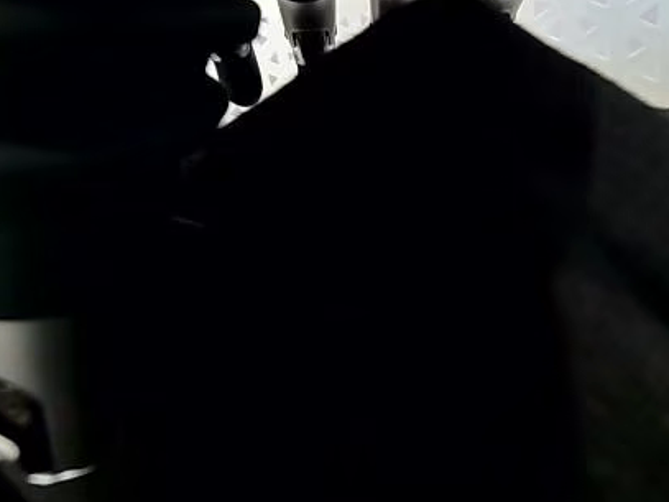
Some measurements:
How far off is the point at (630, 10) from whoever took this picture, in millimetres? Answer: 203 mm from the camera.
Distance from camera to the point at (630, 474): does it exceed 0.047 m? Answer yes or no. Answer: yes
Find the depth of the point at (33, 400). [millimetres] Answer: I'd estimate 79 mm.
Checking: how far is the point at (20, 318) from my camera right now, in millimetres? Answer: About 71 mm.
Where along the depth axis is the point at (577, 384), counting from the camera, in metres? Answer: Approximately 0.084 m.
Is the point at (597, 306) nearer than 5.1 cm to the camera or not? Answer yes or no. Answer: no
